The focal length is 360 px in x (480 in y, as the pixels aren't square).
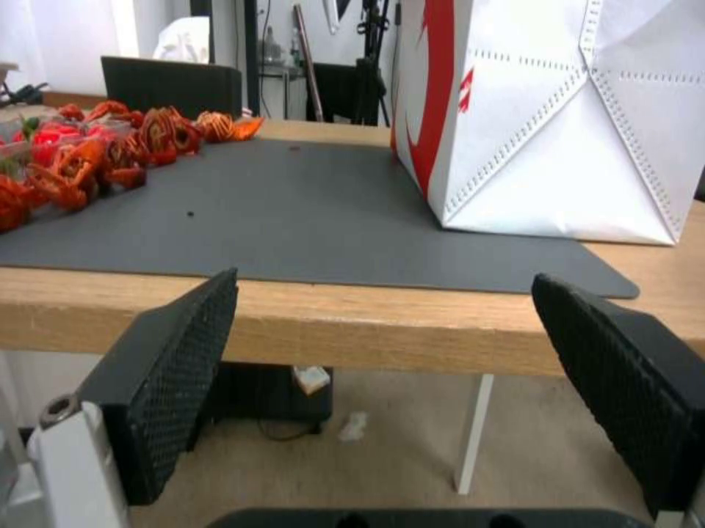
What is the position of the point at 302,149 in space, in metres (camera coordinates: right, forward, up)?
(-0.075, 0.523, 0.127)

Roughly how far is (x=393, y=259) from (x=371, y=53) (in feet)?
6.252

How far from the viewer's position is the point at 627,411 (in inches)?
3.14

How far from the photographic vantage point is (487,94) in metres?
0.255

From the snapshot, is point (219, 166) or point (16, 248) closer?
point (16, 248)

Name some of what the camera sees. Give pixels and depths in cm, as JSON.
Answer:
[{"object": "white-and-red takeout bag", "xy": [558, 111], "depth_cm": 26.2}]

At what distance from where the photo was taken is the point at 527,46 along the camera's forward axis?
248mm

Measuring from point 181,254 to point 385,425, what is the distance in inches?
42.47

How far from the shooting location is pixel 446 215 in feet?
0.915

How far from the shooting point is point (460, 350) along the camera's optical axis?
0.189 m

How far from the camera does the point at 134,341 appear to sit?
8.3 cm

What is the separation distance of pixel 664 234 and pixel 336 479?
3.063ft

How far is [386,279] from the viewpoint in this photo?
0.218m

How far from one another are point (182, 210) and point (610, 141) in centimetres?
34.0

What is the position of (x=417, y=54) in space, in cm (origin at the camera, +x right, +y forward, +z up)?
(6.1, 33.9, 15.2)

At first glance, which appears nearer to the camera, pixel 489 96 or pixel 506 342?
pixel 506 342

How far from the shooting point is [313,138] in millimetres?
603

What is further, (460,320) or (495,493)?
(495,493)
